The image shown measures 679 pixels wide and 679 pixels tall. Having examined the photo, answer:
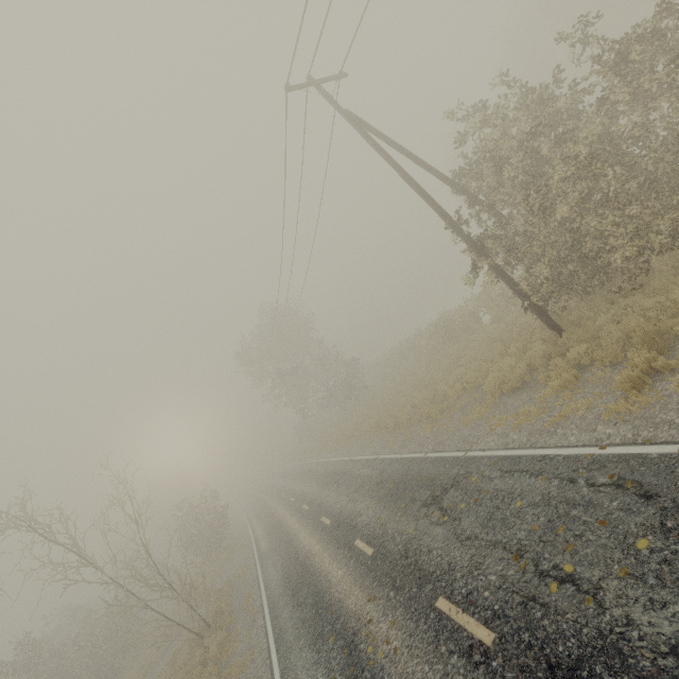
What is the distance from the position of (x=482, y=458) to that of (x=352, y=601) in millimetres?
4787

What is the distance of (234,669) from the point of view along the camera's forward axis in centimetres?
1098

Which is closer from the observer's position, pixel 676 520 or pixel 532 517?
pixel 676 520

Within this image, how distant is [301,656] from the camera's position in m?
8.38

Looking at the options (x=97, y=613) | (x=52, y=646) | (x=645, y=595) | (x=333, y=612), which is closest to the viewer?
(x=645, y=595)

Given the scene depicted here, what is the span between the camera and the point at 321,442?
106 ft

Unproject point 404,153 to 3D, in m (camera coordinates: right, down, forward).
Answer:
(2.28, -6.50, 11.85)

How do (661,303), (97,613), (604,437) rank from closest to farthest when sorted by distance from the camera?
1. (604,437)
2. (661,303)
3. (97,613)

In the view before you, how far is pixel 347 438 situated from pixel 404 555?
18.1 metres

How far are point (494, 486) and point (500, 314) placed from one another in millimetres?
12562

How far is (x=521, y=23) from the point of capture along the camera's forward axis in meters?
34.3

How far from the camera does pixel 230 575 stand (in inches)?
861

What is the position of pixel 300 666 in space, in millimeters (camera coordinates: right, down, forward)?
(-922, 7795, 8086)

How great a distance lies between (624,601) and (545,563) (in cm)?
120

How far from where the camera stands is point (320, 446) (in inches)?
1305

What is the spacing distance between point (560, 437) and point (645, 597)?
12.8 feet

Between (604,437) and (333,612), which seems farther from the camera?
(333,612)

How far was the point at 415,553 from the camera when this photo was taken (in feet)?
25.7

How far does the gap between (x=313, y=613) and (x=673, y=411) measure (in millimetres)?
9774

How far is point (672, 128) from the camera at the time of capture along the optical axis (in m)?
8.52

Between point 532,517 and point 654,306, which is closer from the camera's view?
point 532,517

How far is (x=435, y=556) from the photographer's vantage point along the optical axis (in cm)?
721
